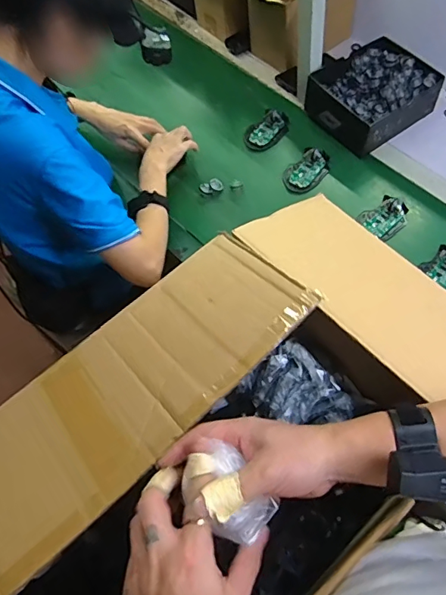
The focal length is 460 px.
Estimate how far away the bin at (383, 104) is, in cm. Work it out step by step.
Endpoints: (319, 126), (421, 59)
Physical size ≈ 26.8 cm
Size in pixels = √((421 − 319)² + (126 − 59)²) = 122 px
Depth = focal length × physical size ÷ size in pixels = 460 × 26.8 ÷ 122 = 101.0 cm
